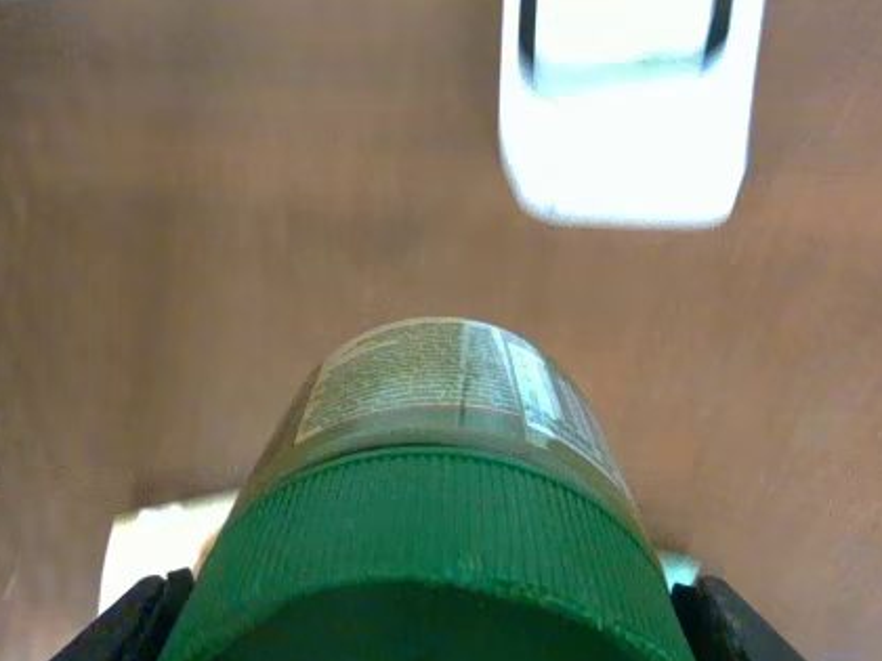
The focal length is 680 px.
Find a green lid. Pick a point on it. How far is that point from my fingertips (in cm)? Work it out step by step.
Where the fingertips would meet: pixel (416, 621), depth ≈ 9.5 cm
Green lid: pixel (431, 603), depth ≈ 6.8 cm
Ahead = object depth - fingertip depth = 6.8 - 9.5 = -2.7 cm
Right of the fingertips ≈ 0.2 cm
Down from the fingertips ≈ -1.2 cm
Total distance = sqrt(ahead^2 + right^2 + down^2) = sqrt((-2.7)^2 + 0.2^2 + (-1.2)^2) = 3.0 cm
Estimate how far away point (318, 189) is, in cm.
37.8
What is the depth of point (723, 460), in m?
0.27
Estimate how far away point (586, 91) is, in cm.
24.9
